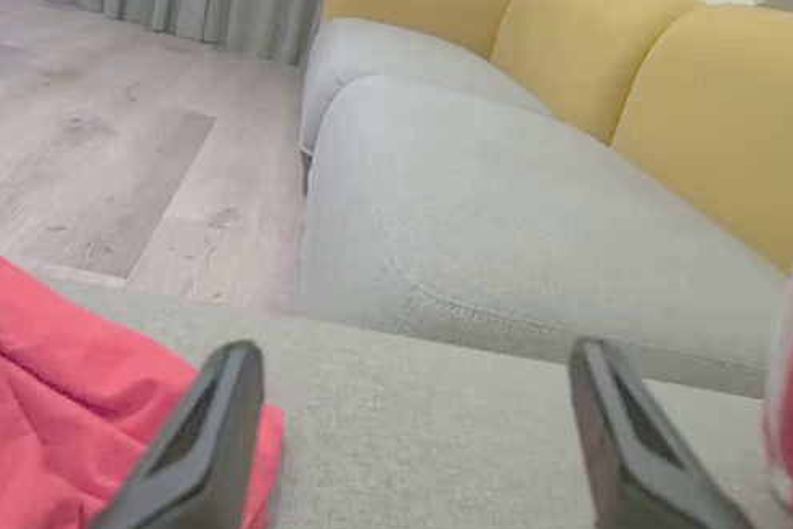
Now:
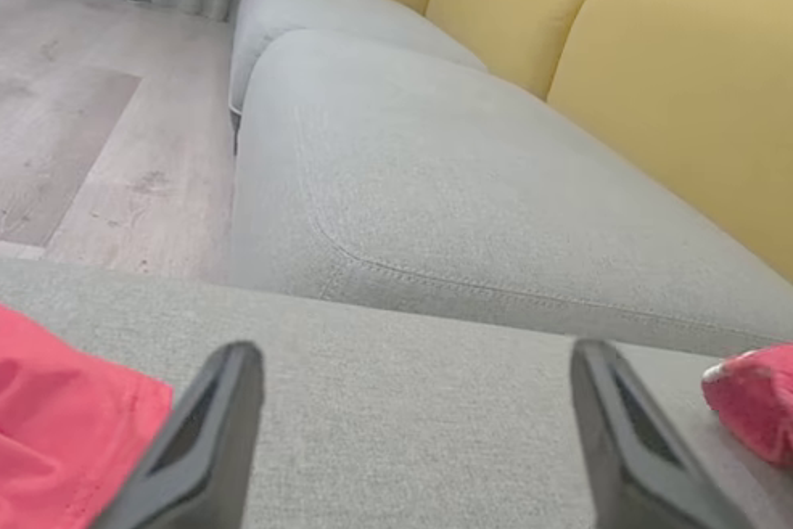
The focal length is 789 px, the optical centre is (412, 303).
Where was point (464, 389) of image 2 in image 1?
[542, 424]
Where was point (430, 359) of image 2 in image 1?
[509, 394]
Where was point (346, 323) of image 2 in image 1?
[429, 358]
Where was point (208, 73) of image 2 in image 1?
[279, 115]
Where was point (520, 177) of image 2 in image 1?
[587, 222]
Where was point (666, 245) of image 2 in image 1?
[733, 291]
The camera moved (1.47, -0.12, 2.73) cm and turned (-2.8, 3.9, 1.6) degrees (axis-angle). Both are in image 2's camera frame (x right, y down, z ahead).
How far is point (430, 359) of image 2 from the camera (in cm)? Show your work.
Match in image 1: (509, 394)
Lens distortion: small
With the camera's turn undone = (509, 394) rotated by (2.8, -3.9, -1.6) degrees = (456, 353)
Disparity in x = 456 - 430 = 26 px
Pixels from centre = 456 - 412 = 44 px
Depth = (focal length * move right - pixels from centre * move ahead) / disparity = (789 * 1.47 - 44 * 2.73) / 26 = (1159.83 - 120.12) / 26 = 1039.71 / 26 = 40.0 cm
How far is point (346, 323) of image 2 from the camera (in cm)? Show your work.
Match in image 1: (429, 358)
Lens distortion: small
With the camera's turn undone = (429, 358) rotated by (2.8, -3.9, -1.6) degrees = (376, 320)
Disparity in x = 376 - 346 = 30 px
Pixels from centre = 376 - 412 = -36 px
Depth = (focal length * move right - pixels from centre * move ahead) / disparity = (789 * 1.47 - (-36) * 2.73) / 30 = (1159.83 - (-98.28)) / 30 = 1258.11 / 30 = 41.9 cm
